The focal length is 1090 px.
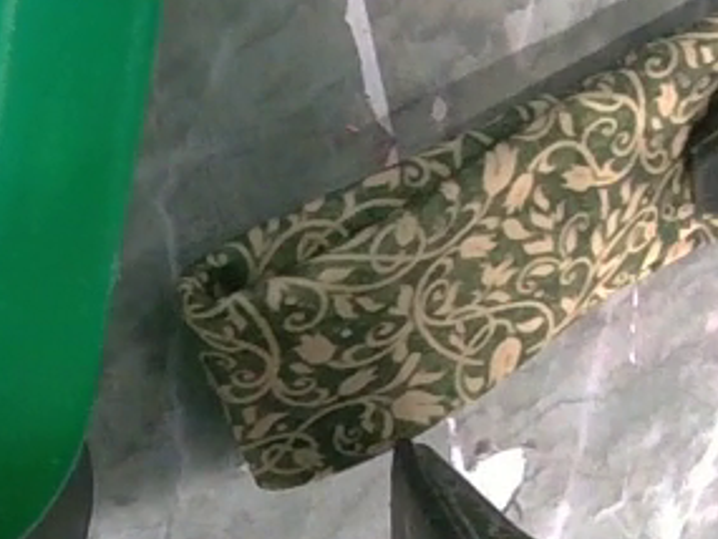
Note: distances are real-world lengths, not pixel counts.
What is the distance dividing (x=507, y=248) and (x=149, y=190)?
4.8 cm

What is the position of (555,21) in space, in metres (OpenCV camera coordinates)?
(0.027, -0.035, 0.157)

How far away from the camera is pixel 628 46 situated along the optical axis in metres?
0.163

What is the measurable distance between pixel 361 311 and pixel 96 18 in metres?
0.069

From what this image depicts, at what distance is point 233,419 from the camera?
5.73 inches

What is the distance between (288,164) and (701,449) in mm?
99

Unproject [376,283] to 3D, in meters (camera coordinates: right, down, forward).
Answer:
(0.002, 0.002, 0.139)

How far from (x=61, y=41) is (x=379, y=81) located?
7.6 centimetres

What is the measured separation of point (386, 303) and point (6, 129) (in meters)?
0.070

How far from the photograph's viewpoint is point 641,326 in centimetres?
18.3

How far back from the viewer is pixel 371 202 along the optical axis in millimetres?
144

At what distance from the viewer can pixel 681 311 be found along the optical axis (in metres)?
0.185

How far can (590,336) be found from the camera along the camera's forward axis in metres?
0.179

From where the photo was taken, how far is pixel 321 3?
0.143 metres

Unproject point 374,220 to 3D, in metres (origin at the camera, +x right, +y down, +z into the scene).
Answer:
(0.002, -0.006, 0.143)

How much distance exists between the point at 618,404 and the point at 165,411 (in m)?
0.079

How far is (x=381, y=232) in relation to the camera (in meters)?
0.138

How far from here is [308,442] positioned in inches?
5.76
